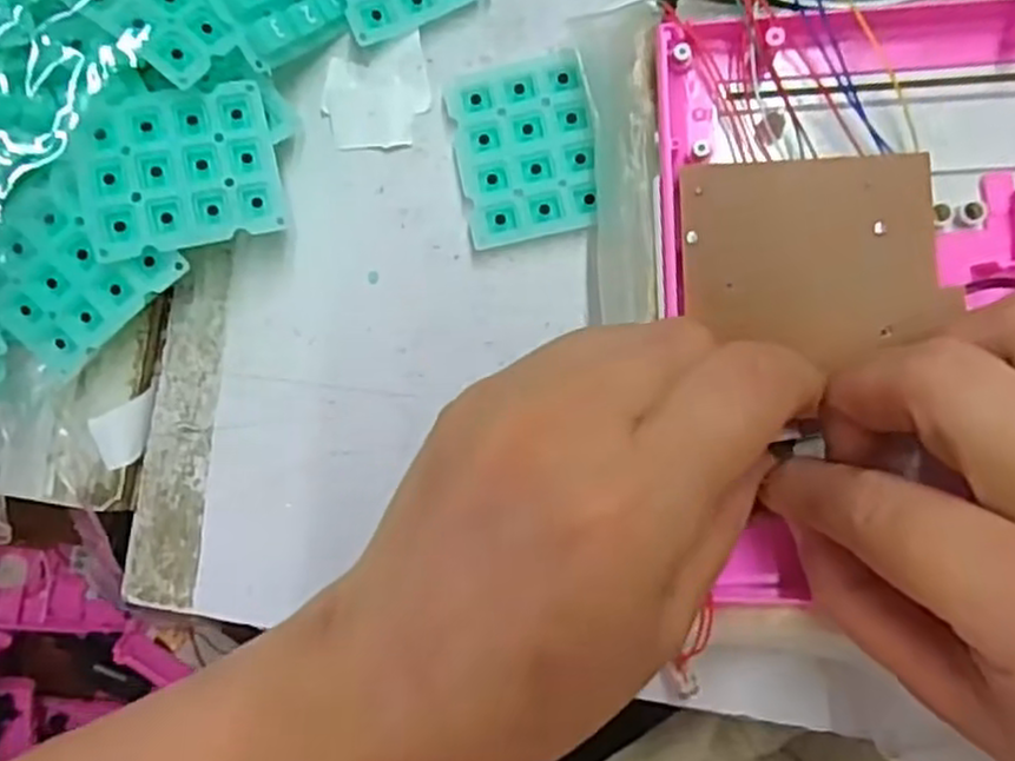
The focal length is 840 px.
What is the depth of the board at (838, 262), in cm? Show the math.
Edges: (682, 304), (965, 304)
Real size ~ 7.9 cm
Size in pixels = 965 - 682 = 283 px
Distance from the camera = focal length * real size / size in pixels = 840 * 7.9 / 283 = 23.4 cm
